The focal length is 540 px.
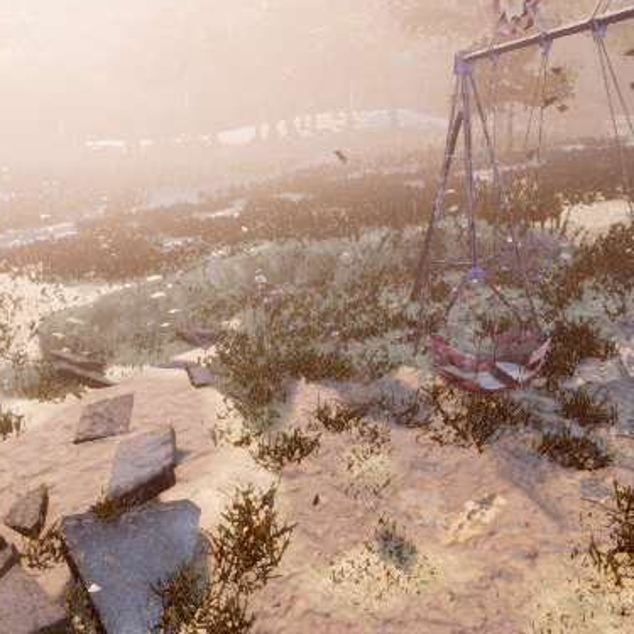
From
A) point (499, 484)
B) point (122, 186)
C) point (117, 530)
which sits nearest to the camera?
point (117, 530)

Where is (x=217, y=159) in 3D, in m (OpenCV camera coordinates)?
(-11.05, -17.43, 57.27)

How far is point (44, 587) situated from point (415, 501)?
506cm

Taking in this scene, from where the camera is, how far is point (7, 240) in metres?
29.0

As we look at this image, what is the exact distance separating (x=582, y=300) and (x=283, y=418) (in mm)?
8385

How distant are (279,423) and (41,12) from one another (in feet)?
209

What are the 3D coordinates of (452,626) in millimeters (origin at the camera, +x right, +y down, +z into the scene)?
(1381, 3177, 6175)

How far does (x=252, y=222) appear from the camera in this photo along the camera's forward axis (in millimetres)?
23964

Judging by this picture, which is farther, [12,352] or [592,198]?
[592,198]

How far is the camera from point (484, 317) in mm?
13530

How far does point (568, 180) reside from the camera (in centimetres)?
2617

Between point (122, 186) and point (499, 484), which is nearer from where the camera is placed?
point (499, 484)

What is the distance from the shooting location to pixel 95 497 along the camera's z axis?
8685mm

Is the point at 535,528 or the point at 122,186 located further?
the point at 122,186

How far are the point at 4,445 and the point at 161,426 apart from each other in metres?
3.09

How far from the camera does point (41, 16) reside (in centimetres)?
5319

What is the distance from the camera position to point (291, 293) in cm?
1764

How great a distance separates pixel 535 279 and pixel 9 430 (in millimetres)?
13836

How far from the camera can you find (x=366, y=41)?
233ft

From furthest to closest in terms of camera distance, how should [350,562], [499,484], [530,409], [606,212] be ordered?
1. [606,212]
2. [530,409]
3. [499,484]
4. [350,562]

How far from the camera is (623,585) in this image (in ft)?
20.8

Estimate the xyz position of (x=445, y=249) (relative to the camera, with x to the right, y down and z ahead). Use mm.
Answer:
(4319, -2392, 18581)

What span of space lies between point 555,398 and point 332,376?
14.0 ft
